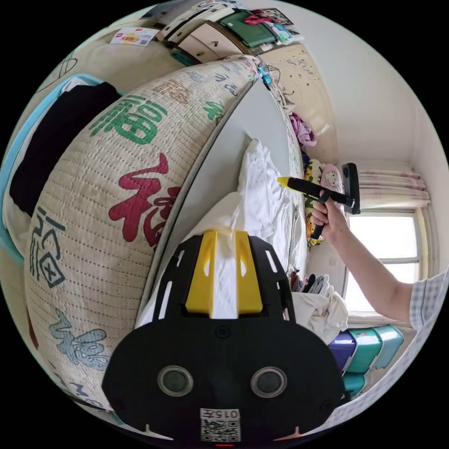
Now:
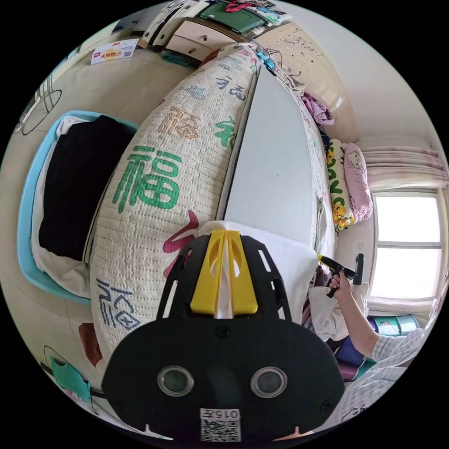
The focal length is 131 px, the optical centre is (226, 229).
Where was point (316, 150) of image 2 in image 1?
[295, 164]
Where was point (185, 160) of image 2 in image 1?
[171, 115]
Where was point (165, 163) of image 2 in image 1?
[151, 110]
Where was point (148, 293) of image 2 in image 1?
[83, 234]
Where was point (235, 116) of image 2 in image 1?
[225, 103]
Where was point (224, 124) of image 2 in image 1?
[214, 104]
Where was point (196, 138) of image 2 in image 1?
[185, 104]
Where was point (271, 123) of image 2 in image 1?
[257, 121]
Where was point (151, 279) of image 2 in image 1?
[92, 215]
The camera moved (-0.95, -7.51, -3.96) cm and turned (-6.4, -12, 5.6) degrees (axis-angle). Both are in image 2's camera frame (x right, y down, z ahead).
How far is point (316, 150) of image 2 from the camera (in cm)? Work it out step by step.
Same point in image 1: (295, 164)
Lens distortion: too large to triangulate
Depth by eye ≈ 73.0 cm
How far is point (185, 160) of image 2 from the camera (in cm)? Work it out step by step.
Same point in image 1: (171, 115)
Lens distortion: too large to triangulate
Depth by eye ≈ 17.8 cm
